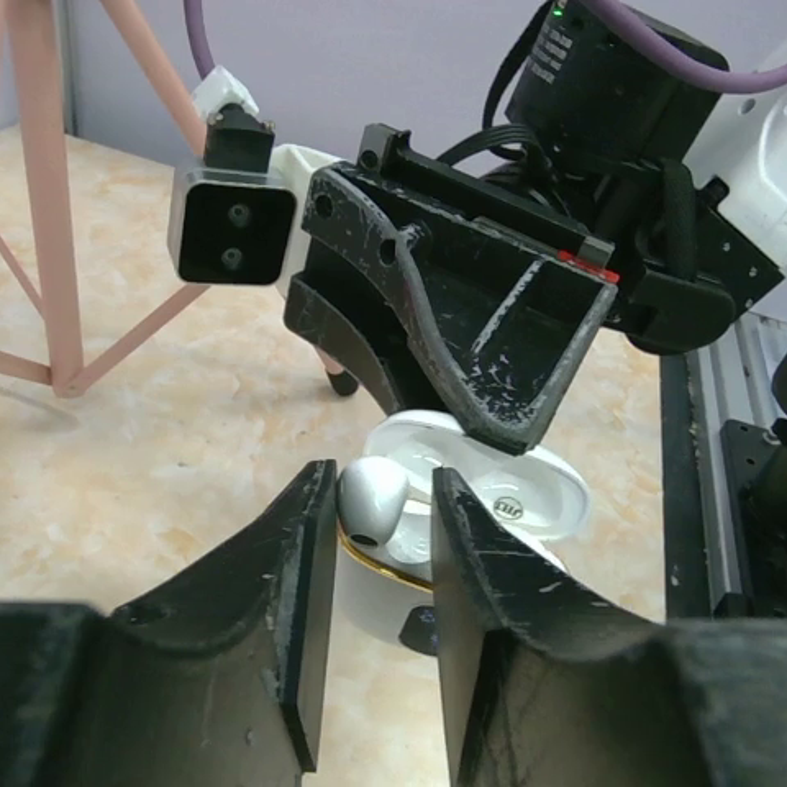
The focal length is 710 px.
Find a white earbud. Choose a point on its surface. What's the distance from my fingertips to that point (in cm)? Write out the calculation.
Where the fingertips would meet: pixel (378, 486), depth ≈ 14.9 cm
White earbud: pixel (376, 500), depth ≈ 13.7 cm
Forward = object depth - fingertip depth = 13.7 - 14.9 = -1.2 cm
Right of the fingertips ≈ -0.1 cm
Down from the fingertips ≈ 0.1 cm
Distance = sqrt(forward^2 + right^2 + down^2) = sqrt((-1.2)^2 + (-0.1)^2 + 0.1^2) = 1.2 cm
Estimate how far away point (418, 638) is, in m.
0.16
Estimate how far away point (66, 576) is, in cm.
36.3
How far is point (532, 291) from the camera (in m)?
0.21
